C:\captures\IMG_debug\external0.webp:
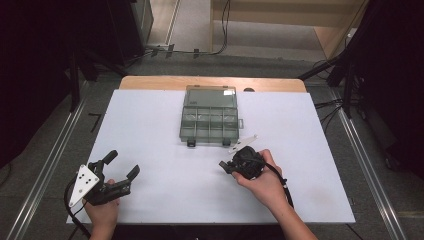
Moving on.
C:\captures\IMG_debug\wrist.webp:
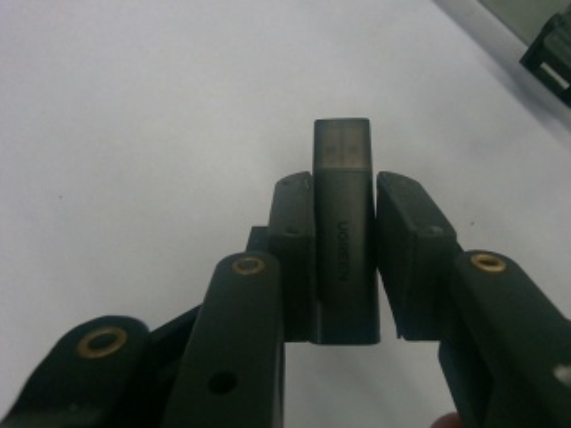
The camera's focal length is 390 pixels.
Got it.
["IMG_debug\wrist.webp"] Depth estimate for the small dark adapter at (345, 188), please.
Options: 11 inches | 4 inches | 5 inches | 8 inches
4 inches
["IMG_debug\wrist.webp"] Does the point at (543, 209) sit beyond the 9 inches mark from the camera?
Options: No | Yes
No
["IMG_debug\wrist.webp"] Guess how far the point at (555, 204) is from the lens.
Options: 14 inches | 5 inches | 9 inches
5 inches
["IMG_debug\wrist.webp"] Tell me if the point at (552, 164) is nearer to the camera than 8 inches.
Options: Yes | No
Yes
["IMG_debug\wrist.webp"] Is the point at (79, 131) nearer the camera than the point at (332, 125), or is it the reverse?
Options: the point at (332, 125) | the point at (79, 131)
the point at (332, 125)
